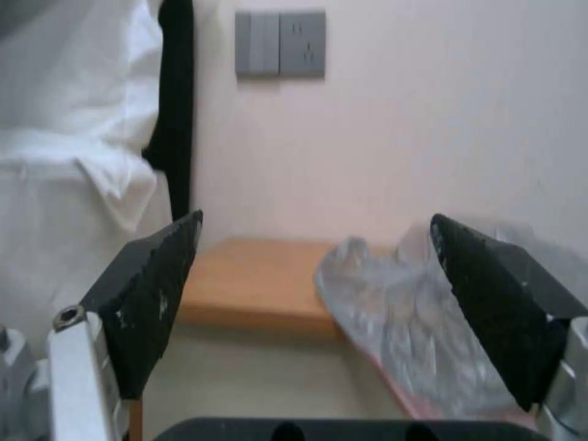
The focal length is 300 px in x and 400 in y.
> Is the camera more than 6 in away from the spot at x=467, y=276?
no
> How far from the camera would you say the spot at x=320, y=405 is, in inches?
10 in
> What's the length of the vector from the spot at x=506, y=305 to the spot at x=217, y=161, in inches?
22 in
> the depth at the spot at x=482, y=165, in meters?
0.53 m
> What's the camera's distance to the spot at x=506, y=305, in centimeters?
8 cm
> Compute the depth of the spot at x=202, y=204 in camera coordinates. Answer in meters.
0.59 m
